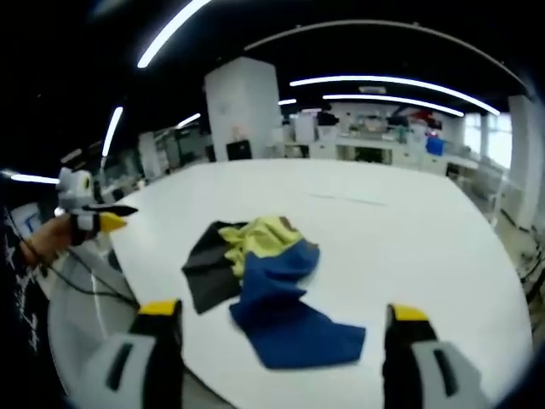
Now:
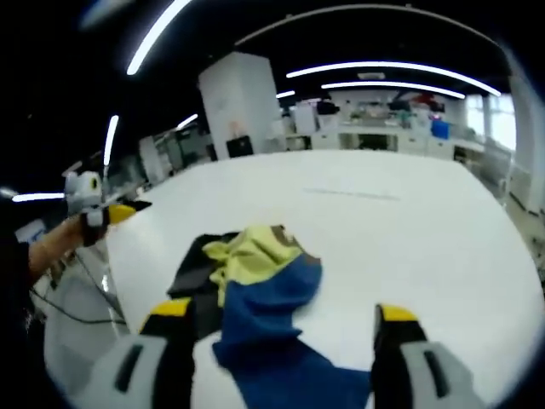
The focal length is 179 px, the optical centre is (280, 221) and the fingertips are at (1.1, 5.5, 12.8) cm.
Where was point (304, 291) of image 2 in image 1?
[305, 266]
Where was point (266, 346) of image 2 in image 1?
[276, 306]
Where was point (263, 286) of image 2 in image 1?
[273, 259]
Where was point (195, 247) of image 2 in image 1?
[210, 230]
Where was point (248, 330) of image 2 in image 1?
[264, 287]
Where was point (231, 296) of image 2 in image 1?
[249, 264]
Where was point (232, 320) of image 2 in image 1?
[251, 282]
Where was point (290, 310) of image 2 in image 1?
[295, 279]
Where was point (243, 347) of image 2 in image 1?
[257, 305]
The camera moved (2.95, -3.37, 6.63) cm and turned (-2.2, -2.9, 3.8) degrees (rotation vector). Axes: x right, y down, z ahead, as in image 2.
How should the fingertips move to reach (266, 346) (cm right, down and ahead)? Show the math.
In image 1: (276, 306)
Lens distortion: too large to triangulate
Depth by eye ≈ 16.9 cm
Right of the camera ≈ -1.5 cm
Down from the camera ≈ 14.4 cm
Offset = (right, down, depth) − fingertips = (-1.5, 14.4, 16.9) − (1.1, 5.5, 12.8) = (-2.6, 8.9, 4.1) cm
Is that point where the fingertips would close? no
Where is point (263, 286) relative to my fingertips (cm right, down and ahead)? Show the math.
In image 1: (273, 259)
Lens distortion: too large to triangulate
Depth by eye ≈ 22.7 cm
Right of the camera ≈ -2.2 cm
Down from the camera ≈ 8.8 cm
Offset = (right, down, depth) − fingertips = (-2.2, 8.8, 22.7) − (1.1, 5.5, 12.8) = (-3.3, 3.3, 9.9) cm
Is that point where the fingertips would close? no
